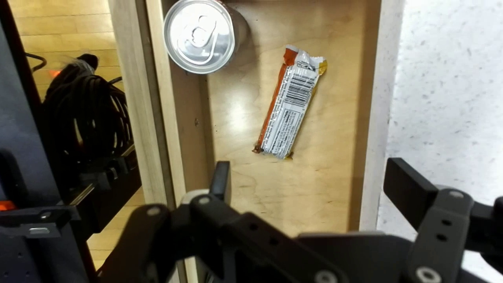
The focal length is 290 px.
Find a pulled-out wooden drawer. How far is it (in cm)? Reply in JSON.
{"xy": [169, 118], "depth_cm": 24.8}
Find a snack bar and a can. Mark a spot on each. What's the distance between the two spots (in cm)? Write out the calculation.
Snack bar: at (290, 104), depth ≈ 30.3 cm
Can: at (199, 37), depth ≈ 21.2 cm
Difference in the image plane ≈ 8.8 cm
Depth difference = 30.3 - 21.2 = 9.1 cm
Total distance = √(difference in the image plane² + depth difference²) = √(8.8² + 9.1²) = 12.7 cm
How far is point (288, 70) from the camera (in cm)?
29.6
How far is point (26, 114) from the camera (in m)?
0.26
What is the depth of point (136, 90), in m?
0.23
